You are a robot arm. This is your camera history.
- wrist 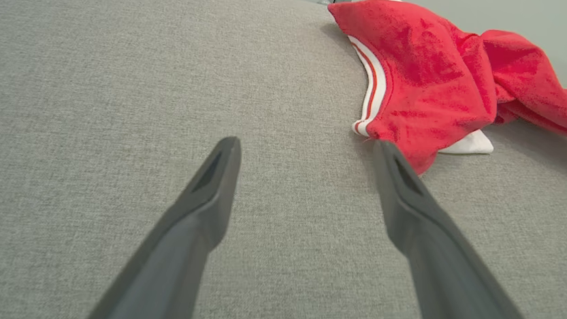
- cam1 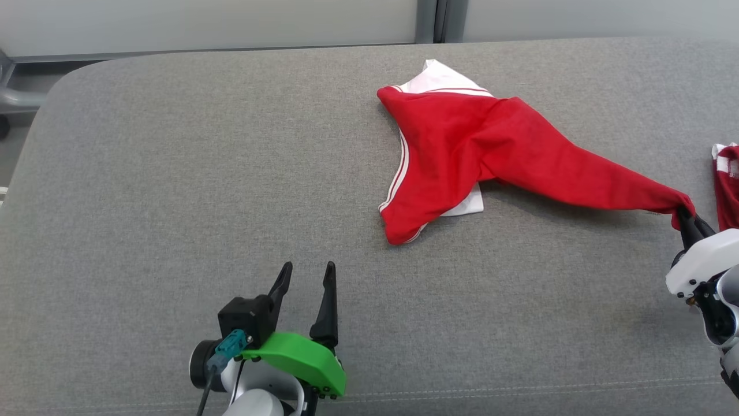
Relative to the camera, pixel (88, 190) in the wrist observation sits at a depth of 18.4cm.
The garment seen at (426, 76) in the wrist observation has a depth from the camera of 26.5cm.
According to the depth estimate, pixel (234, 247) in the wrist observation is 18.5cm from the camera.
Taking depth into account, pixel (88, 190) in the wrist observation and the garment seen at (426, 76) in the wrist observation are 25.3cm apart.
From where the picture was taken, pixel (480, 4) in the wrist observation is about 78.6cm away.
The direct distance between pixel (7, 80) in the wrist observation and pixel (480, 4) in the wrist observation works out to 95.3cm.
